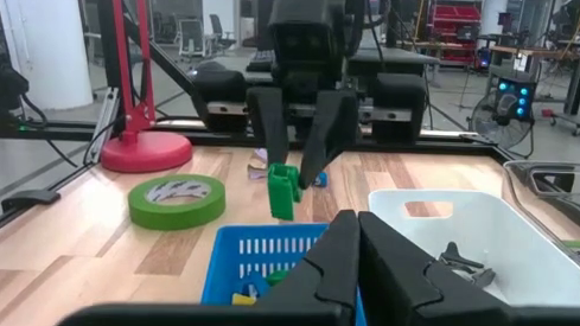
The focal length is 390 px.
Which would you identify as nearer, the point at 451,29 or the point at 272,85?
the point at 272,85

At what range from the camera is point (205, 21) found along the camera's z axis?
403.7cm

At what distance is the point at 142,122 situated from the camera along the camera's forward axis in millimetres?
673

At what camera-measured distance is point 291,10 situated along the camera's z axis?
28.1cm

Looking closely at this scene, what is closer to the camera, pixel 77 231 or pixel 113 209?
pixel 77 231

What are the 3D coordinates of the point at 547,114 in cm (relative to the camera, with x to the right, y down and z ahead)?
(256.6, -48.5, 361.2)

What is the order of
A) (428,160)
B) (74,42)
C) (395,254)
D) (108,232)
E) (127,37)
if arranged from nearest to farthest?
(395,254) < (108,232) < (127,37) < (428,160) < (74,42)

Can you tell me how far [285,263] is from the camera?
37.1cm

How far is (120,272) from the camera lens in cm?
39.3

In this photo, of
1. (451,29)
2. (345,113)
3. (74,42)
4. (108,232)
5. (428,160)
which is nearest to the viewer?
(345,113)

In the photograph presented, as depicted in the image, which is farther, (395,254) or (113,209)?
(113,209)

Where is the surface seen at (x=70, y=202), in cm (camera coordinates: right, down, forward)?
(-28.8, 5.2, 53.2)

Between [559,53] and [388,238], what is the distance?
4.158 m

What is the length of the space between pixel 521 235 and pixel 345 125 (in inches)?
7.65

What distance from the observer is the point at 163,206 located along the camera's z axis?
0.474 m

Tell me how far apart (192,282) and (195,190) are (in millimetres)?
166

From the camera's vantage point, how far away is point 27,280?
1.253 feet

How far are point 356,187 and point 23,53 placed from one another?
379.1 cm

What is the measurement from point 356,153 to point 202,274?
42.5 centimetres

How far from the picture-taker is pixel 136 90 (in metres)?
0.678

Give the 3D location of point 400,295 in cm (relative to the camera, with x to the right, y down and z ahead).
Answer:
(1.9, 2.2, 6.3)

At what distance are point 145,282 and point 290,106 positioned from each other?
0.218 m

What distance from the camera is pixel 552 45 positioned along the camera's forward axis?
3.424 m
